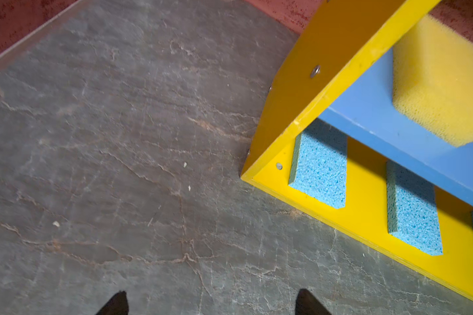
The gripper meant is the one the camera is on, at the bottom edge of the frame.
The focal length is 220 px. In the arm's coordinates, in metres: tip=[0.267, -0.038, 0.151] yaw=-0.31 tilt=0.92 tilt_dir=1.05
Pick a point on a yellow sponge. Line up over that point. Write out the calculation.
Yellow sponge: pixel (442, 96)
Going straight down, the gripper lands at: (170, 294)
Offset right in the image ≈ 0.174 m
Offset up in the image ≈ 0.124 m
Image right, in the arm's axes = (cos(yaw), sin(yaw)) = (cos(-0.31), sin(-0.31)) = (0.952, -0.305)
Image up, in the arm's axes = (-sin(yaw), cos(yaw)) = (0.305, 0.952)
Move = offset right × image right + offset up × image up = 0.174 × (0.952, -0.305) + 0.124 × (0.305, 0.952) = (0.203, 0.065) m
Target = tip + move = (0.267, -0.038) + (0.203, 0.065) = (0.470, 0.027) m
Length of the move = √(0.203² + 0.065²) = 0.213 m
Lined up before moving (within 0.02 m)? 0.213 ≥ 0.02, so no
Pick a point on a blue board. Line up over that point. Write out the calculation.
Blue board: pixel (412, 147)
Going straight down, the gripper lands at: (170, 294)
Offset right in the image ≈ 0.164 m
Offset up in the image ≈ 0.097 m
Image right, in the arm's axes = (cos(yaw), sin(yaw)) = (cos(-0.31), sin(-0.31)) = (0.952, -0.305)
Image up, in the arm's axes = (-sin(yaw), cos(yaw)) = (0.305, 0.952)
Move = offset right × image right + offset up × image up = 0.164 × (0.952, -0.305) + 0.097 × (0.305, 0.952) = (0.186, 0.042) m
Target = tip + move = (0.267, -0.038) + (0.186, 0.042) = (0.453, 0.004) m
Length of the move = √(0.186² + 0.042²) = 0.191 m
Lined up before moving (within 0.02 m)? 0.191 ≥ 0.02, so no
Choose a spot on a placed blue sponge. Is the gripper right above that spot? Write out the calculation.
Placed blue sponge: pixel (412, 210)
Going straight down, the gripper lands at: (170, 294)
Offset right in the image ≈ 0.331 m
Offset up in the image ≈ 0.094 m
Image right, in the arm's axes = (cos(yaw), sin(yaw)) = (cos(-0.31), sin(-0.31)) = (0.952, -0.305)
Image up, in the arm's axes = (-sin(yaw), cos(yaw)) = (0.305, 0.952)
Move = offset right × image right + offset up × image up = 0.331 × (0.952, -0.305) + 0.094 × (0.305, 0.952) = (0.344, -0.011) m
Target = tip + move = (0.267, -0.038) + (0.344, -0.011) = (0.611, -0.049) m
Length of the move = √(0.344² + (-0.011)²) = 0.344 m
Lined up (within 0.02 m)? 0.344 ≥ 0.02, so no
